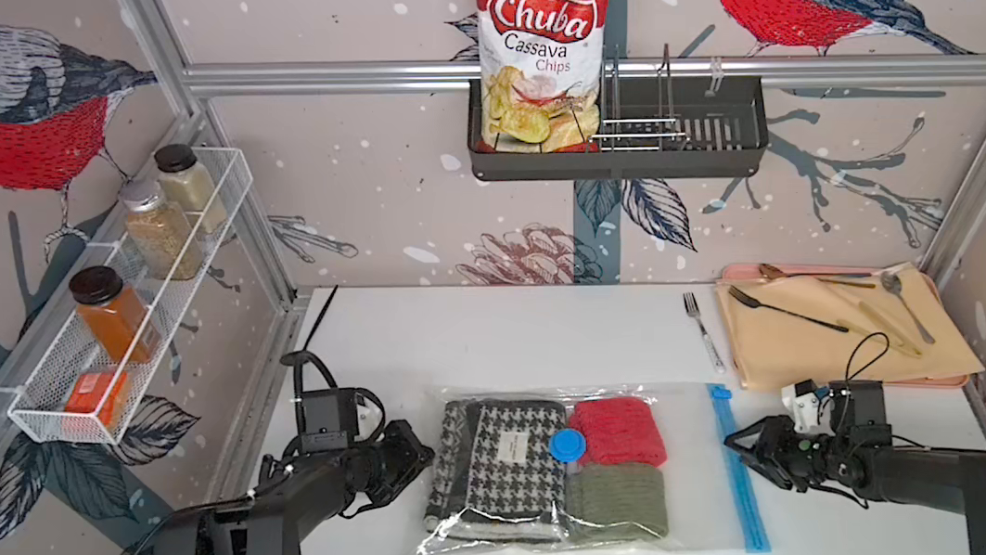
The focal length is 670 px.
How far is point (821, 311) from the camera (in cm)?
119.1
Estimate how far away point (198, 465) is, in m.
1.03
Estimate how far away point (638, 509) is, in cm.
91.3
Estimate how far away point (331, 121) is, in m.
1.05
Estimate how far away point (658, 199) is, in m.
1.18
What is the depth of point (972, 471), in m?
0.54
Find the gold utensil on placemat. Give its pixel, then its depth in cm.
(882, 323), 117.8 cm
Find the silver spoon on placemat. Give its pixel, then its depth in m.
(890, 280), 1.230 m
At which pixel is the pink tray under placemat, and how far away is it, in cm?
(728, 273), 126.7 cm
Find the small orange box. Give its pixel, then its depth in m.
(93, 393), 0.682 m
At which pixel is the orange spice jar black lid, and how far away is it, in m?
(113, 316), 0.675 m
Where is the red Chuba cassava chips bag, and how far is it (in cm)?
(540, 10), 79.7 cm
